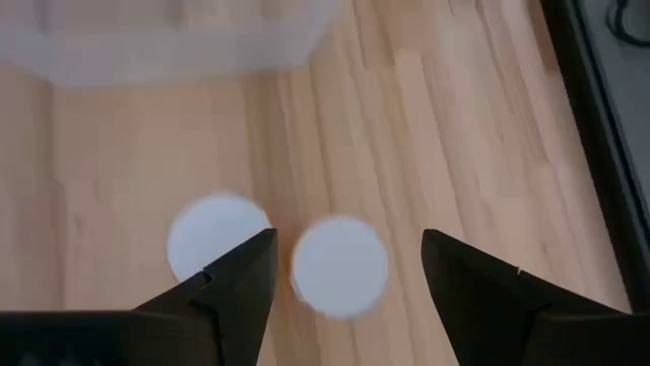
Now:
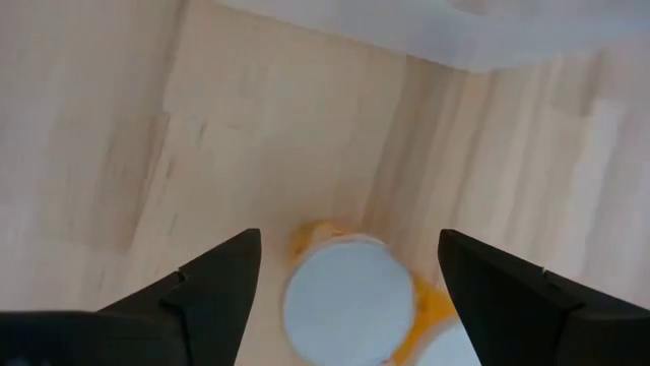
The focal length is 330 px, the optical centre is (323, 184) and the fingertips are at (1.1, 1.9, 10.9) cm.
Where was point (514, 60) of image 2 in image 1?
[309, 39]
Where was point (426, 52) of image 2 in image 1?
[250, 64]
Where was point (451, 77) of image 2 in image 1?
[278, 76]
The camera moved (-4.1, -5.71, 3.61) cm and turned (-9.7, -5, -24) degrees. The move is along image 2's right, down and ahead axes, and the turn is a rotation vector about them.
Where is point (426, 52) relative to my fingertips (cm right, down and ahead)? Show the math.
In image 1: (250, 64)
Lens distortion: small
Without the rotation = (250, 64) rotated by (9.7, 5, 24) degrees = (345, -17)
Parallax in x = 345 - 426 = -81 px
Pixels from centre = 345 - 323 = 22 px
Depth = (focal length * move right - pixels from centre * move ahead) / parallax = (330 * (-4.1) - 22 * 3.61) / (-81) = (-1353 - 79.42) / (-81) = -1432.42 / (-81) = 17.7 cm
Right of the camera = (x - centre x) * depth / focal length = (426 - 323) * 17.7 / 330 = 5.5 cm
Down from the camera = (y - centre y) * depth / focal length = (52 - 184) * 17.7 / 330 = -7.1 cm
Offset = (right, down, depth) - fingertips = (5.5, -7.1, 17.7) - (1.1, 1.9, 10.9) = (4.4, -9.0, 6.8) cm
Would closing now pinch that exact spot? no
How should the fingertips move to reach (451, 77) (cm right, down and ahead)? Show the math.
In image 1: (278, 76)
Lens distortion: small
Without the rotation = (278, 76) rotated by (9.7, 5, 24) degrees = (367, 8)
Parallax in x = 367 - 451 = -84 px
Pixels from centre = 367 - 323 = 44 px
Depth = (focal length * move right - pixels from centre * move ahead) / parallax = (330 * (-4.1) - 44 * 3.61) / (-84) = (-1353 - 158.84) / (-84) = -1511.84 / (-84) = 18.0 cm
Right of the camera = (x - centre x) * depth / focal length = (451 - 323) * 18.0 / 330 = 7.0 cm
Down from the camera = (y - centre y) * depth / focal length = (77 - 184) * 18.0 / 330 = -5.8 cm
Offset = (right, down, depth) - fingertips = (7.0, -5.8, 18.0) - (1.1, 1.9, 10.9) = (5.9, -7.7, 7.1) cm
Would closing now pinch that exact spot? no
